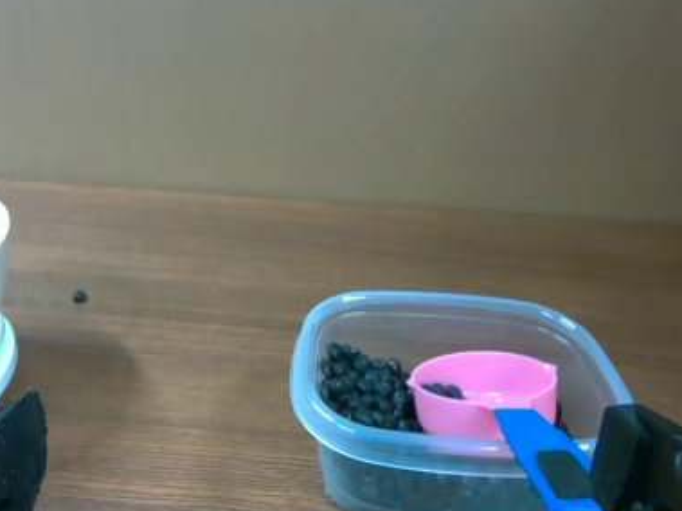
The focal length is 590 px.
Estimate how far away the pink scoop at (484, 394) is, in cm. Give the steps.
Real span ≈ 7.2 cm
Opposite edges: (414, 394), (555, 394)
Span in the image = 555 − 414 = 141 px
Distance from the camera = focal length × real span ÷ span in the image = 590 × 7.2 ÷ 141 = 30.1 cm
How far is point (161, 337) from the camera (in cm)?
40.9
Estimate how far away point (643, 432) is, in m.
0.086
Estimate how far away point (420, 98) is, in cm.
59.3
